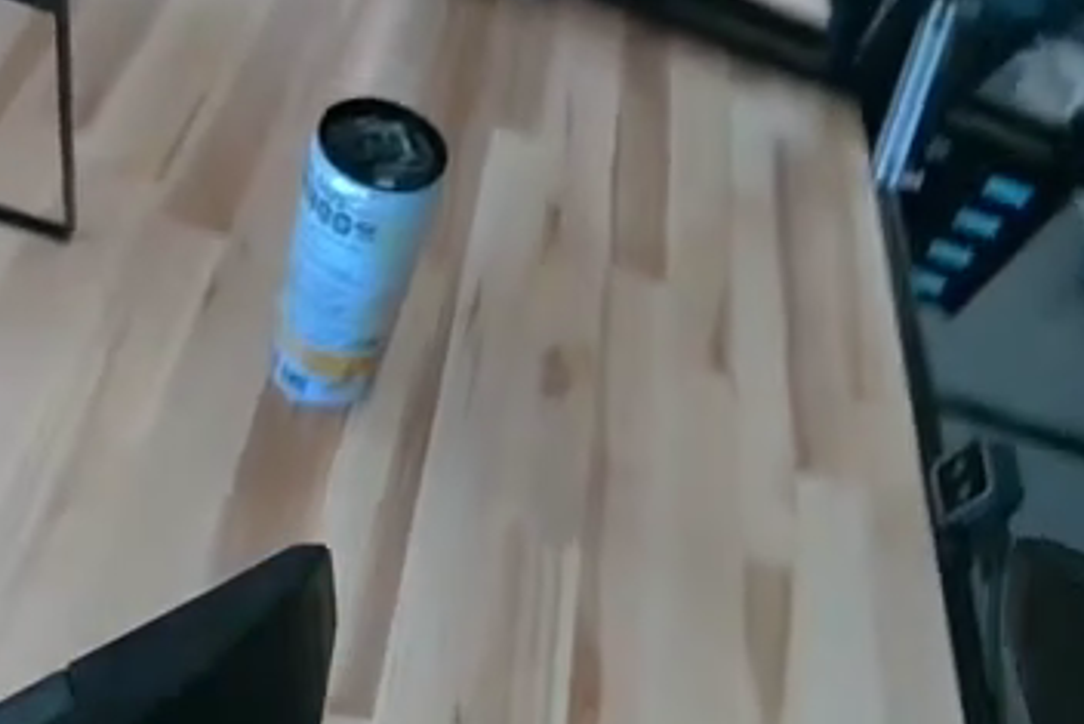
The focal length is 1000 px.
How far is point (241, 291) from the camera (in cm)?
53.5
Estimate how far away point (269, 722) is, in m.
0.090
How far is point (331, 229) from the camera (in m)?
0.415
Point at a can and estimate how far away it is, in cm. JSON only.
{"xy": [371, 192], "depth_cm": 39.5}
